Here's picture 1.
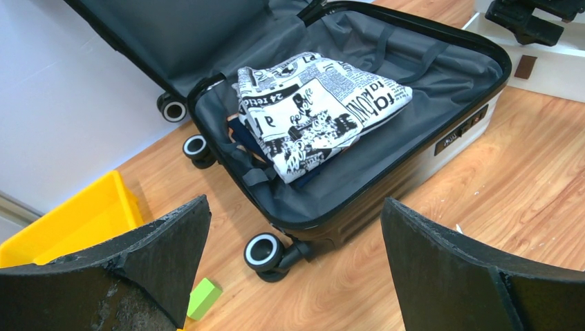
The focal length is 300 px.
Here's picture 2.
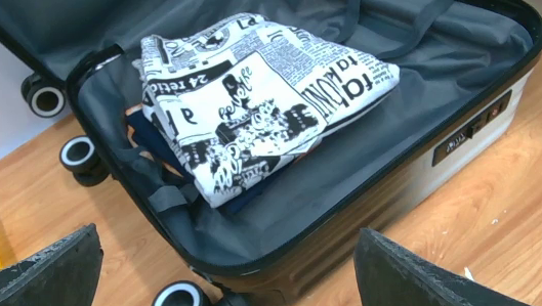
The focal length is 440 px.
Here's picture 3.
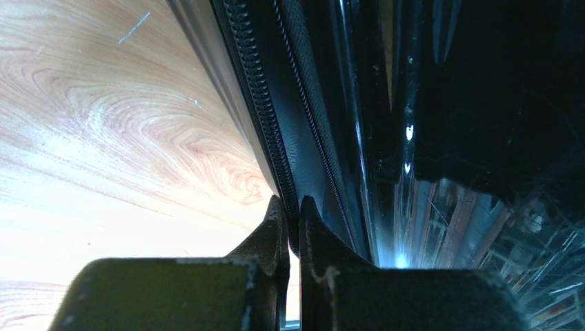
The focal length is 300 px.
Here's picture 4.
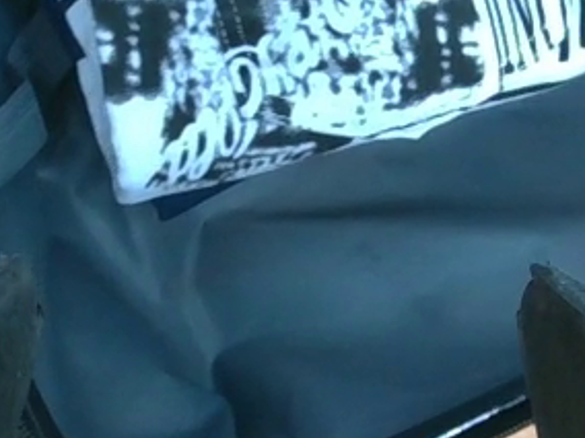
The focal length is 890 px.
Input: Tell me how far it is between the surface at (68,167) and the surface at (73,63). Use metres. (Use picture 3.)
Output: 0.059
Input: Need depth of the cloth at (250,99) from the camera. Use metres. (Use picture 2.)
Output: 0.483
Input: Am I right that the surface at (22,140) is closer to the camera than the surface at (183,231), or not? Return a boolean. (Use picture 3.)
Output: True
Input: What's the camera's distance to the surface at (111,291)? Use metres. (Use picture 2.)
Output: 0.469
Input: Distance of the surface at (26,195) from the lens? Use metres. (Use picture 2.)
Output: 0.599
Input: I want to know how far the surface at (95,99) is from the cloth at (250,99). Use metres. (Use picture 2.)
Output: 0.214
